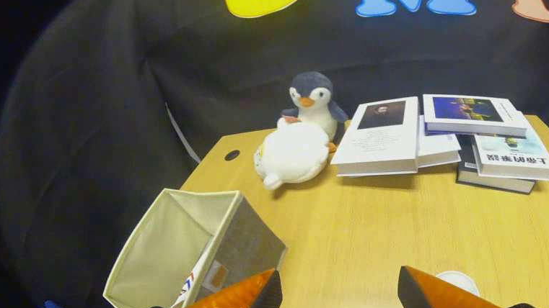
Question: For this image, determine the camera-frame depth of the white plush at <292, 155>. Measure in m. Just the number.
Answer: 0.497

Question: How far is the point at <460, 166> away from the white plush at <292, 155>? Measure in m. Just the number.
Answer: 0.343

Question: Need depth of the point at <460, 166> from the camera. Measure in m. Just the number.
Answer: 0.345

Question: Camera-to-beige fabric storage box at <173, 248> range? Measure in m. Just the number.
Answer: 0.396

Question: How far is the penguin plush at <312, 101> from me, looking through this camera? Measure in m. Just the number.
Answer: 0.539

